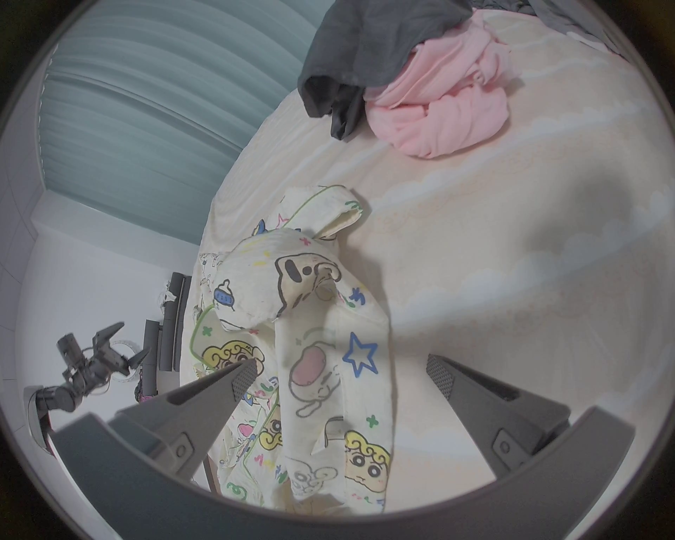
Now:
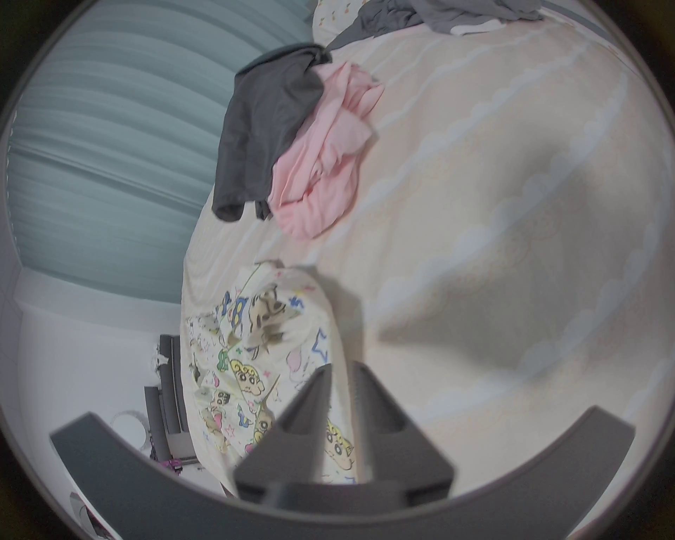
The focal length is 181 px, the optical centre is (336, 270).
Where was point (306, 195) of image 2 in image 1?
[449, 96]
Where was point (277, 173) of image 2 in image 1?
[422, 53]
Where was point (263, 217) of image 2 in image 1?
[341, 136]
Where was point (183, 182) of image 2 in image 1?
[228, 121]
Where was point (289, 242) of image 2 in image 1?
[387, 162]
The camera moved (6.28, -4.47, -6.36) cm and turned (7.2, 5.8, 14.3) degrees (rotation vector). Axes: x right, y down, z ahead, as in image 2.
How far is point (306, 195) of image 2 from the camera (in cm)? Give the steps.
In image 1: (449, 96)
Lens distortion: too large to triangulate
Estimated depth ≈ 15.7 cm
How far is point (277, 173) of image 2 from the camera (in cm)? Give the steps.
In image 1: (422, 53)
Lens distortion: too large to triangulate
Estimated depth ≈ 14.4 cm
